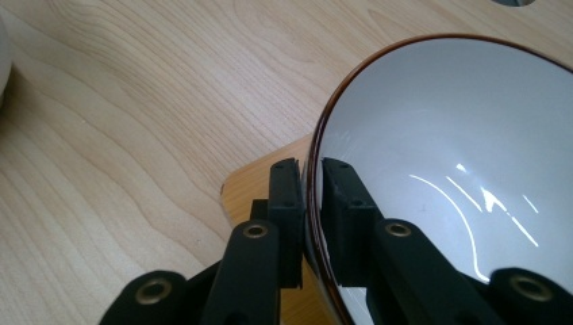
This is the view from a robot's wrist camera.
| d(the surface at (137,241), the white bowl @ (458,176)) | 15.1 centimeters |
